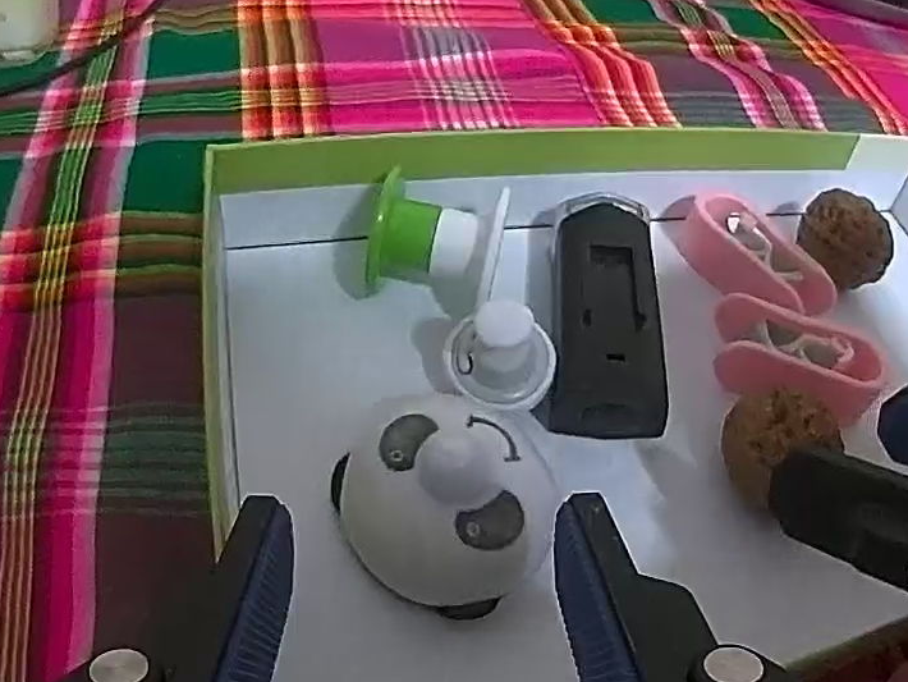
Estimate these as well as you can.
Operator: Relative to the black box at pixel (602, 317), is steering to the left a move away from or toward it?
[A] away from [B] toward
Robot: A
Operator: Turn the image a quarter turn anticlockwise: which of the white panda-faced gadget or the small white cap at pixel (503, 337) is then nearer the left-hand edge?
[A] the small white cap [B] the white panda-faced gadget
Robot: A
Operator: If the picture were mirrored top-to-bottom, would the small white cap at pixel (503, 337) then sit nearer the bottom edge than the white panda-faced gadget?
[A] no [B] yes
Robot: B
